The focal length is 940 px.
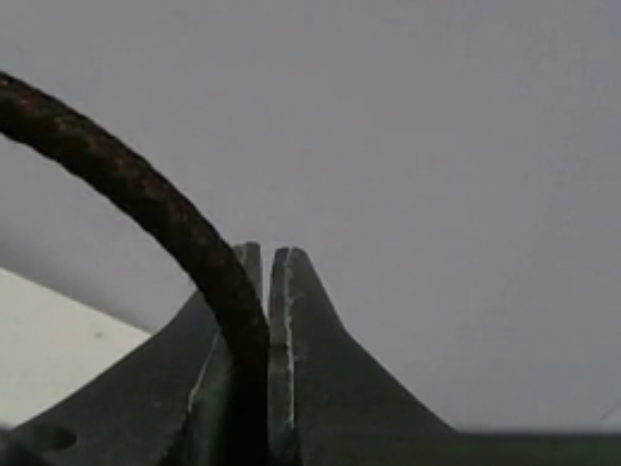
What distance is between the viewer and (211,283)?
0.100m

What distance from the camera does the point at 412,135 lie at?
2.069ft

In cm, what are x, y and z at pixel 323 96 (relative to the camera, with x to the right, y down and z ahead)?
(0.9, -9.2, 62.2)

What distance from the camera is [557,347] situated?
2.383ft

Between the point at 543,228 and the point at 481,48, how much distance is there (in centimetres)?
14.7

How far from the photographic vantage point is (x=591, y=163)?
623mm

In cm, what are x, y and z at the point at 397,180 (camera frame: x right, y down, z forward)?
(6.1, -3.8, 65.4)

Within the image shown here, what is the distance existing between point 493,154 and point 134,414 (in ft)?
1.864

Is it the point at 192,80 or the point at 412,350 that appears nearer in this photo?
the point at 192,80

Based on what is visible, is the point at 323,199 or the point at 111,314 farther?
the point at 111,314

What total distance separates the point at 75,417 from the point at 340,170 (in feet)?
1.897

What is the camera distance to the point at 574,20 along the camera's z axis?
1.847 ft

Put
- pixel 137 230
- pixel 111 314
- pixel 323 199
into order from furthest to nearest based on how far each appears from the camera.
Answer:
pixel 111 314 > pixel 137 230 > pixel 323 199

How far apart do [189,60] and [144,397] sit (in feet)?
1.815

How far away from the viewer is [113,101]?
650 mm

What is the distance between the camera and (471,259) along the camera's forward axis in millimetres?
687

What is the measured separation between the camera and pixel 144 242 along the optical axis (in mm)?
725

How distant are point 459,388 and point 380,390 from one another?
0.695 metres

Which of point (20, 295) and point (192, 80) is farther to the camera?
point (20, 295)

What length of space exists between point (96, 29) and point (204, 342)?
0.549m

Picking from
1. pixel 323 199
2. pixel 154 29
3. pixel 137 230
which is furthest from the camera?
pixel 137 230

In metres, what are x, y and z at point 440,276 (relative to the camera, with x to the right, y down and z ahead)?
(0.096, 0.031, 0.700)

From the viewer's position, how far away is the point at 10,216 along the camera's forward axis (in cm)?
72.8
